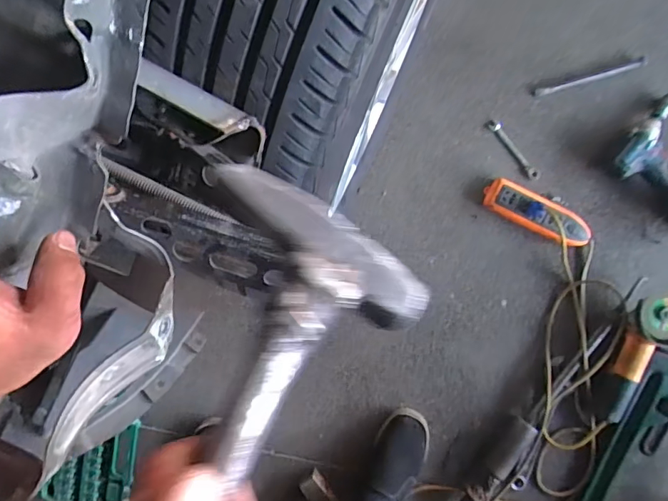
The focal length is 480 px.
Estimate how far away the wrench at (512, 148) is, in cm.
103.0
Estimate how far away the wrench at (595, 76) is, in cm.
102.5
